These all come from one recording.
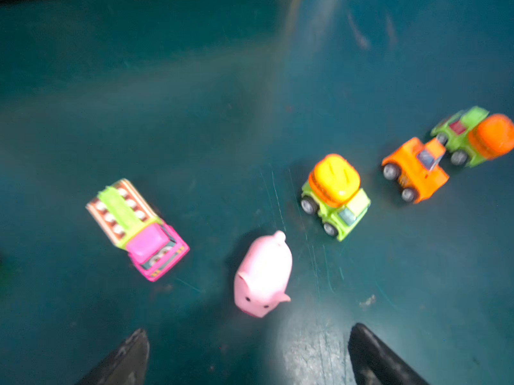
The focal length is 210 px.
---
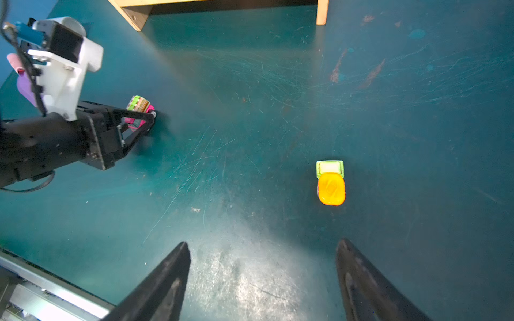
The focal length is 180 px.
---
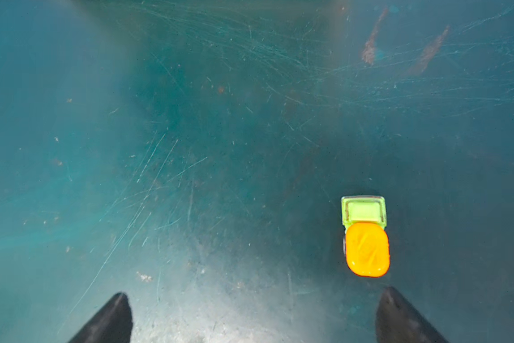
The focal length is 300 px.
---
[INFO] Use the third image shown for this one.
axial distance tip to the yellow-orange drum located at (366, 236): 7.9 cm
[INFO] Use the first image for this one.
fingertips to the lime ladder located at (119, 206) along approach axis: 4.6 cm
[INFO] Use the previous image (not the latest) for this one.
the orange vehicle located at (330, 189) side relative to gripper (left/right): Right
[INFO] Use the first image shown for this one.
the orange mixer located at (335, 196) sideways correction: 5.9 cm to the right
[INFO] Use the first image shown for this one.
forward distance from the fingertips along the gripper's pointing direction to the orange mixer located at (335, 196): 6.7 cm
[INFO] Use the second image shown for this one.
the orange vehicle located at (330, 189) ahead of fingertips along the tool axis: 8.1 cm
